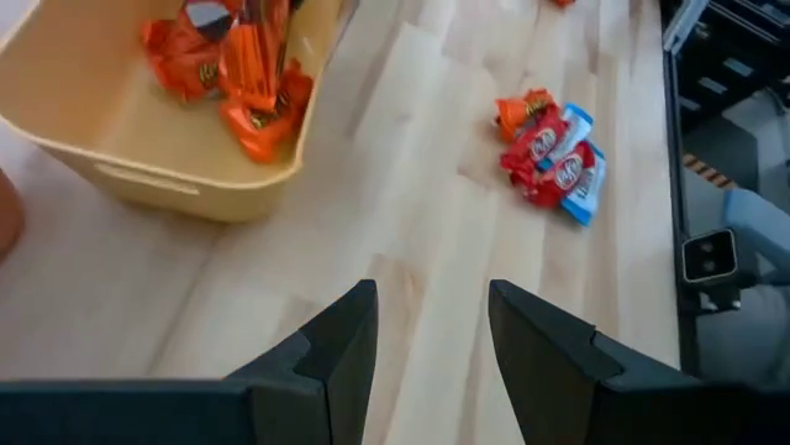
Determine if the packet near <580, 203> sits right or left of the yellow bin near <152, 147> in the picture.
Right
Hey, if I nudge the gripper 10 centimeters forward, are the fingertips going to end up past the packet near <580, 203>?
Nope
